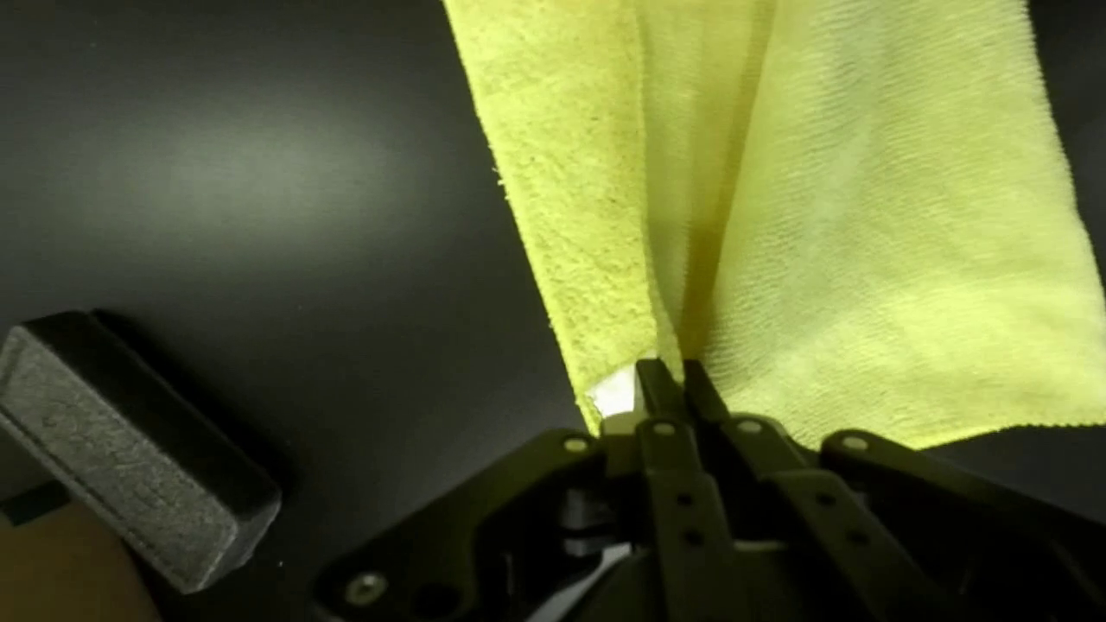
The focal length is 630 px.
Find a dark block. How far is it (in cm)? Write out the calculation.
Position in the image: (130, 448)
Opposite edges: (80, 499), (177, 394)
Size in the image = √((177 − 80)² + (499 − 394)²) = 143 px
Actual size ≈ 6.1 cm
Distance from the camera = focal length × actual size / size in the image = 630 × 6.1 / 143 = 26.9 cm
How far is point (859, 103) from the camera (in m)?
0.17
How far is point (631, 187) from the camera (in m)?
0.20
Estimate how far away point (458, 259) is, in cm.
23.8
